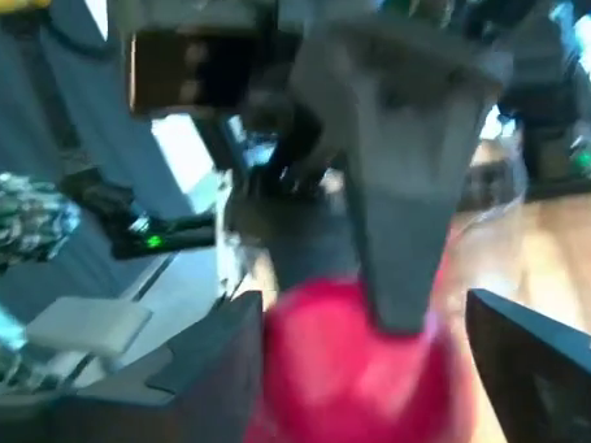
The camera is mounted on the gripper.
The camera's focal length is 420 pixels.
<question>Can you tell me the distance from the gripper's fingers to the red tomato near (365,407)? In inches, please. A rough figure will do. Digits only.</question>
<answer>1</answer>
